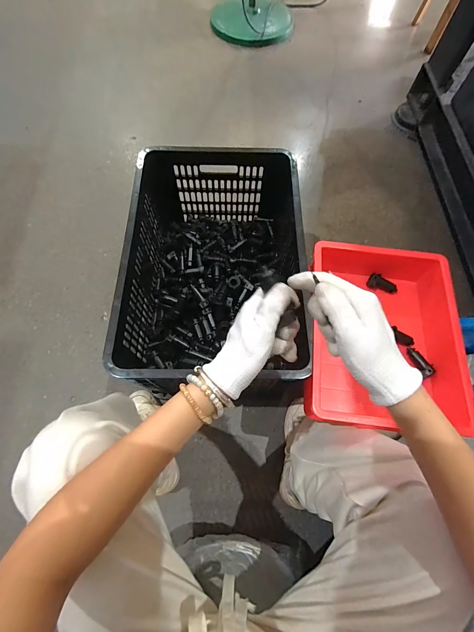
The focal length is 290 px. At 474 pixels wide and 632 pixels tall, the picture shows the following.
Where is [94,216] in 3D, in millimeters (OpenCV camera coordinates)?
(-471, -327, 965)

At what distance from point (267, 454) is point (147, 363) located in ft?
1.226

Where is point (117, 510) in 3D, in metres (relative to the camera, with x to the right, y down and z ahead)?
(-0.104, 0.170, 0.255)

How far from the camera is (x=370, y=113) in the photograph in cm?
122.6

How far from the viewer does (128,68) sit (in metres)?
1.309

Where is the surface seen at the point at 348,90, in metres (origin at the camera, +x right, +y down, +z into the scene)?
(0.497, -1.005, 1.305)

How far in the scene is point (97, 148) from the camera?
1076mm

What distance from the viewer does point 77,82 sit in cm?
123.3

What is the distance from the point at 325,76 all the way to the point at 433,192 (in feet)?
2.572

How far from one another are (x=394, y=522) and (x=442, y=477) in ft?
0.401

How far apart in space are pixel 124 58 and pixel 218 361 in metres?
1.678

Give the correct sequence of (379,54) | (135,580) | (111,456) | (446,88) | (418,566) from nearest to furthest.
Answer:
(111,456), (418,566), (135,580), (446,88), (379,54)

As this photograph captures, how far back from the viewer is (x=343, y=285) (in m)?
0.261

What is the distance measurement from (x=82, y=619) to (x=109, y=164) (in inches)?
46.32

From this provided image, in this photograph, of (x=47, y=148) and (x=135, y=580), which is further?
(x=47, y=148)

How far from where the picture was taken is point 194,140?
45.55 inches

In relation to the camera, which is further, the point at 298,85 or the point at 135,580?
the point at 298,85

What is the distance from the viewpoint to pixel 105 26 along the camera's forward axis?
1413 millimetres

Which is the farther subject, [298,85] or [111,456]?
[298,85]

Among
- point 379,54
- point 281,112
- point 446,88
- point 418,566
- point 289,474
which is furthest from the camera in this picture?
point 379,54

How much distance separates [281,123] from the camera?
4.006ft

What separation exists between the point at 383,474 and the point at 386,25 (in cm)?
219.0

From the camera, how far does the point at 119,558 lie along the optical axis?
320 mm
